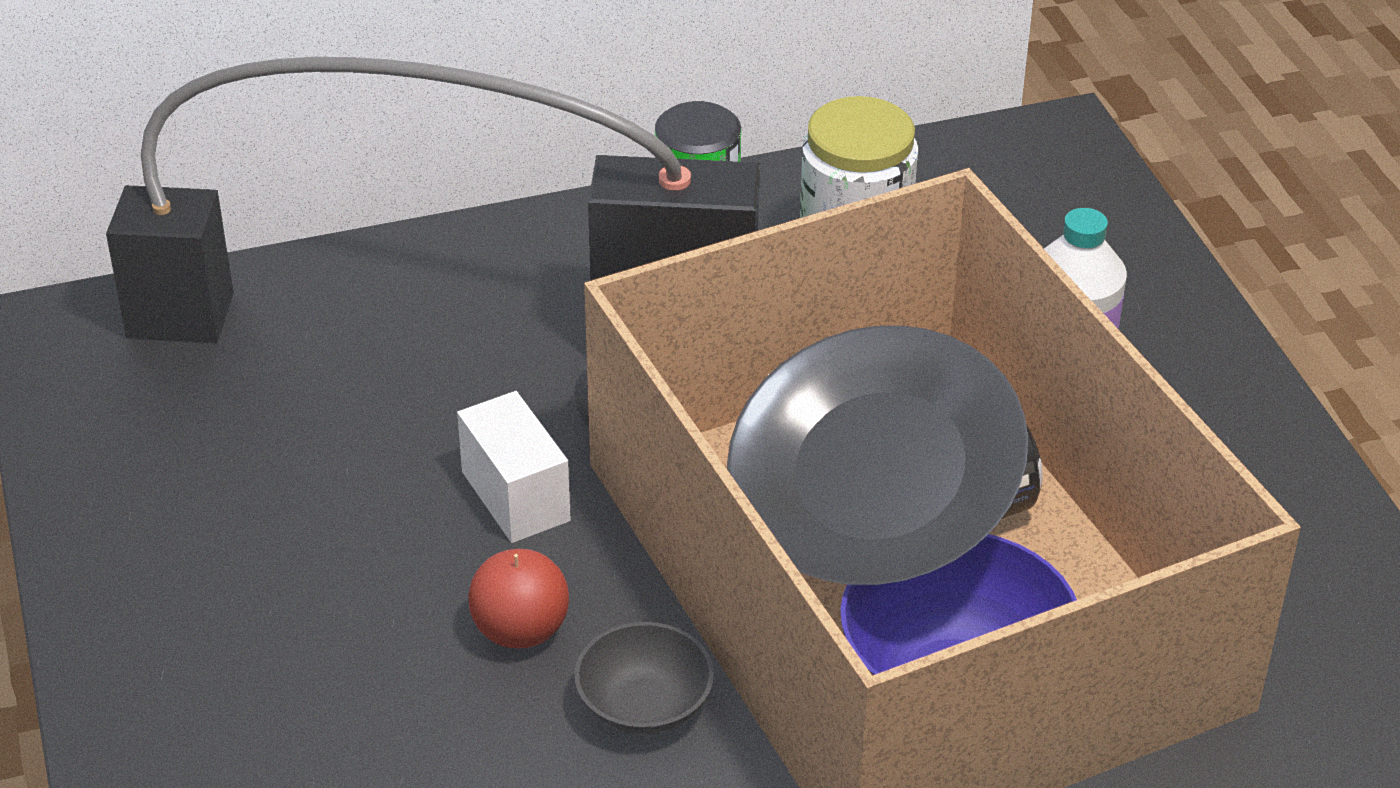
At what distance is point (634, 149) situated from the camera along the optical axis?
2262 millimetres

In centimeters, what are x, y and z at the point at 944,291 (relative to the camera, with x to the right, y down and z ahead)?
(18.0, -7.6, 186.7)

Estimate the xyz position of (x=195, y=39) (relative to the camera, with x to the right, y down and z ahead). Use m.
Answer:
(-0.409, -0.287, 2.052)

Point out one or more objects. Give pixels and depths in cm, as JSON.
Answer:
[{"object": "block", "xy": [514, 466], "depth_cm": 173.8}, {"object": "plate", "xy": [880, 453], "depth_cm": 170.0}]

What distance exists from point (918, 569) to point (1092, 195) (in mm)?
545

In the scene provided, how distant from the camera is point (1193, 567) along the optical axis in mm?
1516

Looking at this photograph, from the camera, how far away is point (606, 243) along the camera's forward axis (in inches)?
71.95

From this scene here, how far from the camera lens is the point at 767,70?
2250 millimetres

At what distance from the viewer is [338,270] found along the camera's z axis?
1.99 metres

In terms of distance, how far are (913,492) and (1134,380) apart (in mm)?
163

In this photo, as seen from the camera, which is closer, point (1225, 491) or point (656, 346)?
point (1225, 491)

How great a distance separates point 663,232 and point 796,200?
0.863 feet

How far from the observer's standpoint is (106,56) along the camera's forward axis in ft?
6.68

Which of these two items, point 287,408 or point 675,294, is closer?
point 675,294

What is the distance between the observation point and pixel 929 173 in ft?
6.83

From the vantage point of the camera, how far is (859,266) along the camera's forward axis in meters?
1.81

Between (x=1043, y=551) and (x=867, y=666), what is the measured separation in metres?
0.22

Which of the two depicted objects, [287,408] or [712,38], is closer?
[287,408]
